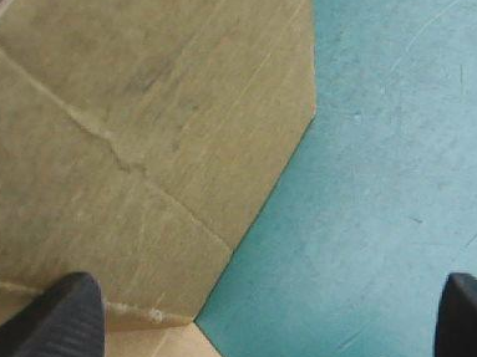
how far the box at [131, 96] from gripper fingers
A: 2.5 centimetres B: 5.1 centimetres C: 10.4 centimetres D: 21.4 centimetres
B: 5.1 centimetres
